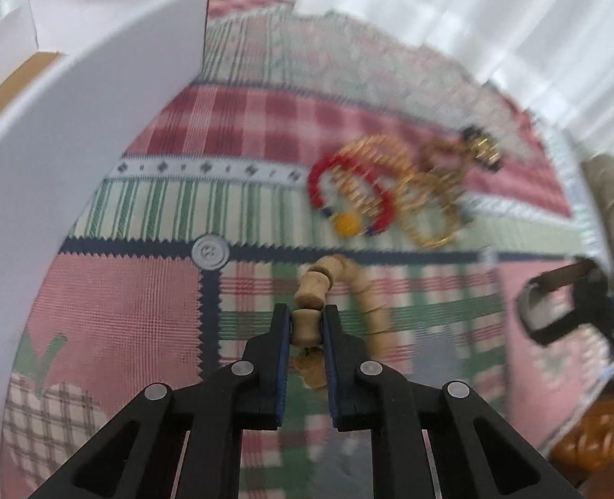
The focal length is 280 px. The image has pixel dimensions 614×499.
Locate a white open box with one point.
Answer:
(53, 158)

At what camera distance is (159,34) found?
13.2 cm

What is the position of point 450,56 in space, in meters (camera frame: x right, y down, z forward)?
(0.287, -0.377, 0.412)

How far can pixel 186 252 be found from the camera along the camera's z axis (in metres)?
0.165

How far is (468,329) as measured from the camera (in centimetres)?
20.2

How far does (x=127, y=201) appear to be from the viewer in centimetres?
16.3

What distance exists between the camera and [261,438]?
13.8cm

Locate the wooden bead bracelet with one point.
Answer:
(354,281)

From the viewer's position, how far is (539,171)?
36.3cm

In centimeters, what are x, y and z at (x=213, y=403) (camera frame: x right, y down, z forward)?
(-2.5, 4.3, 6.7)

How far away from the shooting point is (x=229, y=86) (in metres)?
0.225

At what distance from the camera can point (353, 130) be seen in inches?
9.62

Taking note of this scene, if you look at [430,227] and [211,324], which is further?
[430,227]

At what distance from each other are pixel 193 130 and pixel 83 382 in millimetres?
197

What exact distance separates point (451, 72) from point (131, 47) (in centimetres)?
48.5

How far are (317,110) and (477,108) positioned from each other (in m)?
0.305

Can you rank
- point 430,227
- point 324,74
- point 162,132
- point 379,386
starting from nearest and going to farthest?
point 379,386 < point 162,132 < point 430,227 < point 324,74

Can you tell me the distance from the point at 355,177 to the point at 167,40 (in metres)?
0.184

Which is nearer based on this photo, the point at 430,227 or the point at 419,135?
the point at 430,227
